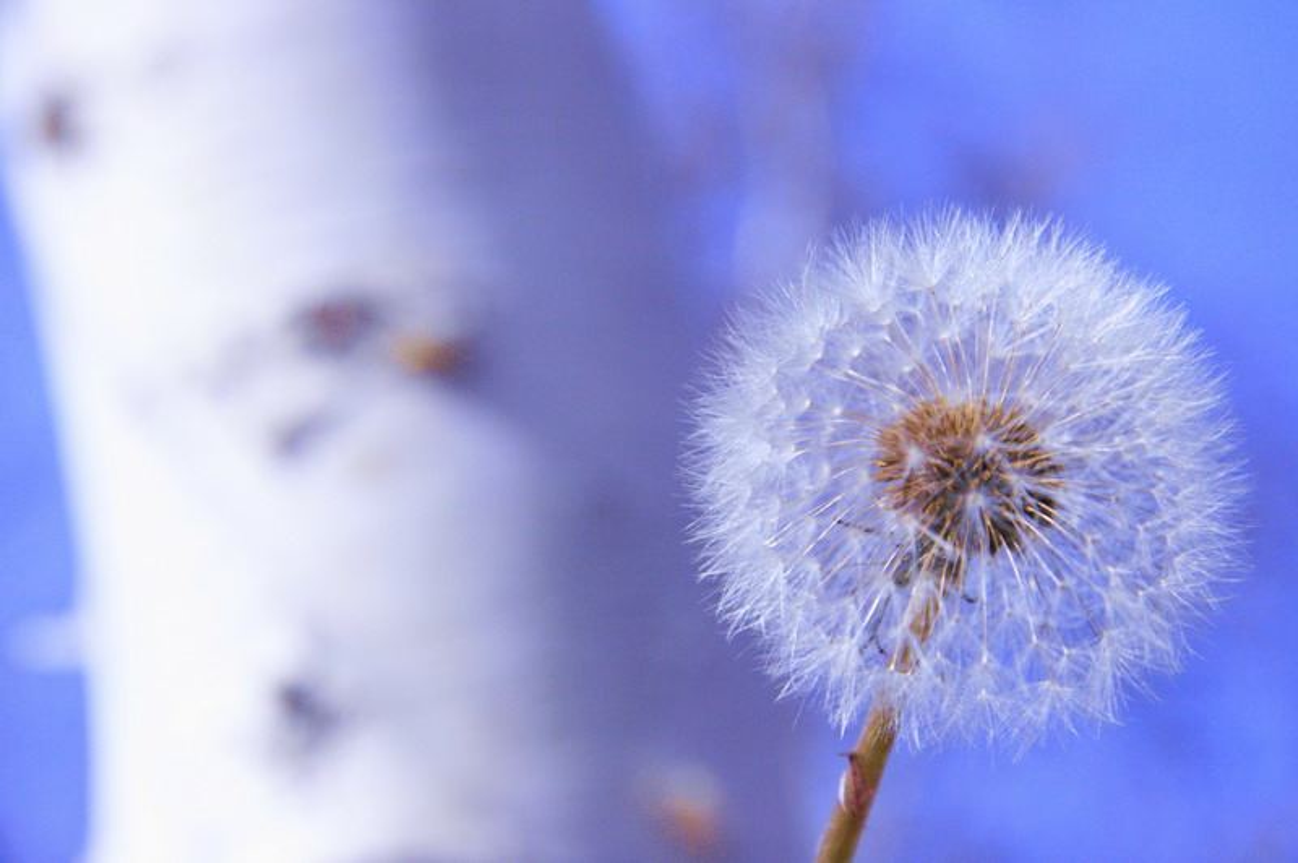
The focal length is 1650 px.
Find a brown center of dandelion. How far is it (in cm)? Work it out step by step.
Position in the image: (967, 476)
Edge pixels: (876, 442), (1055, 508)
Apparent size = √((1055 - 876)² + (508 - 442)²) = 191 px
Real size ≈ 1.5 cm
Depth = focal length × real size / apparent size = 1650 × 1.5 / 191 = 13.0 cm
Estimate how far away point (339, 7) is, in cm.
14.4
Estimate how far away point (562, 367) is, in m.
0.149
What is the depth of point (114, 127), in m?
0.150
